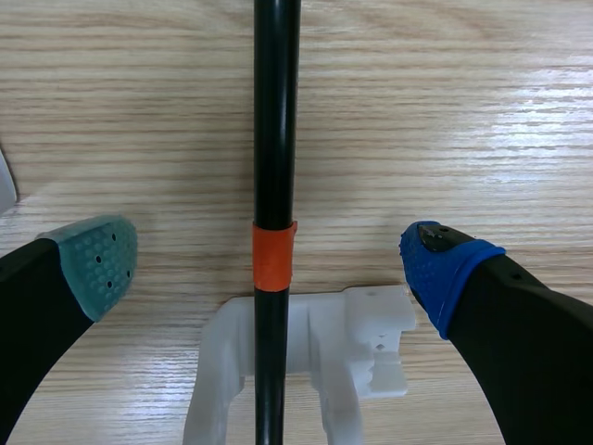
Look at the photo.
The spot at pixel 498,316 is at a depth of 79 millimetres.
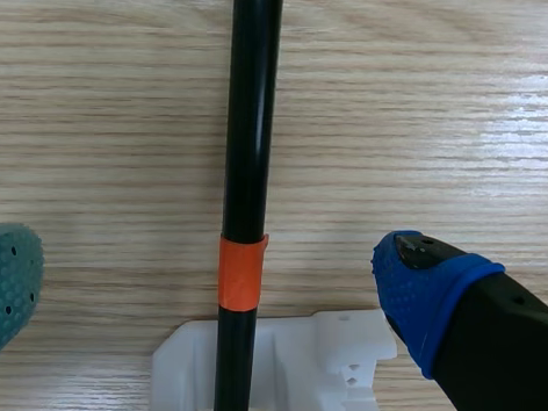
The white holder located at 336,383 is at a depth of 156 millimetres.
